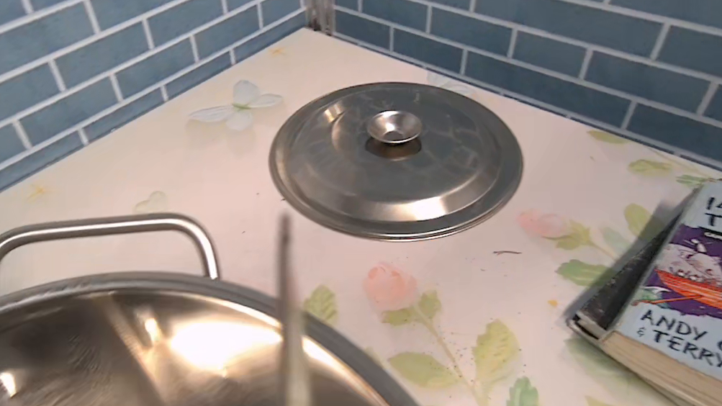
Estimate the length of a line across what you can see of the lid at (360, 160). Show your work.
Physical size ≈ 25.5 cm
Opposite edges: (270, 160), (521, 160)
Apparent size = 521 - 270 = 251 px
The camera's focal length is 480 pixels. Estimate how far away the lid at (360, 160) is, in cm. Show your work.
Distance from the camera = focal length · physical size / apparent size = 480 · 25.5 / 251 = 48.8 cm
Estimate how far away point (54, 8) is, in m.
0.51
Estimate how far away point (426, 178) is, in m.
0.46
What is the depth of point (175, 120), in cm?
58.8
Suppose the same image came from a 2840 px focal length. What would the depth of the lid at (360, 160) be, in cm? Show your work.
Distance from the camera = focal length · physical size / apparent size = 2840 · 25.5 / 251 = 288.5 cm
